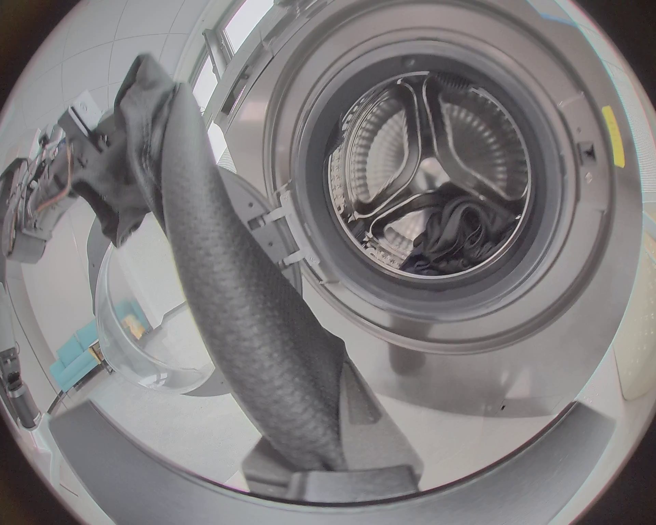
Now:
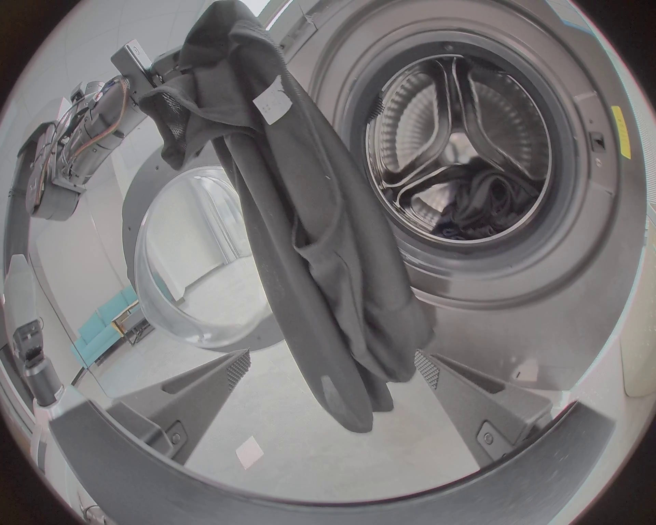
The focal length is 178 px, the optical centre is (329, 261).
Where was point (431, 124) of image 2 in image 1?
[402, 151]
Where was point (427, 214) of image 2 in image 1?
[402, 242]
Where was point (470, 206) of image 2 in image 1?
[441, 238]
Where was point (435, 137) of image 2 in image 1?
[405, 164]
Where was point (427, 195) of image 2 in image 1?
[400, 223]
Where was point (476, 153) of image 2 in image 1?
[448, 178]
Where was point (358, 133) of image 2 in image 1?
[317, 167]
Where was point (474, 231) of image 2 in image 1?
[447, 265]
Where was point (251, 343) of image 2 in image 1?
[214, 388]
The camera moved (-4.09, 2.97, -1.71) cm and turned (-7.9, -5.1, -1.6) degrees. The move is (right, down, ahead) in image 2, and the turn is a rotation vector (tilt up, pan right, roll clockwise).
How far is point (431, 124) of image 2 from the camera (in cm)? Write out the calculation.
In image 1: (402, 151)
Lens distortion: too large to triangulate
Depth: about 33.8 cm
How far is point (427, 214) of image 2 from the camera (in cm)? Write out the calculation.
In image 1: (402, 242)
Lens distortion: too large to triangulate
Depth: about 48.8 cm
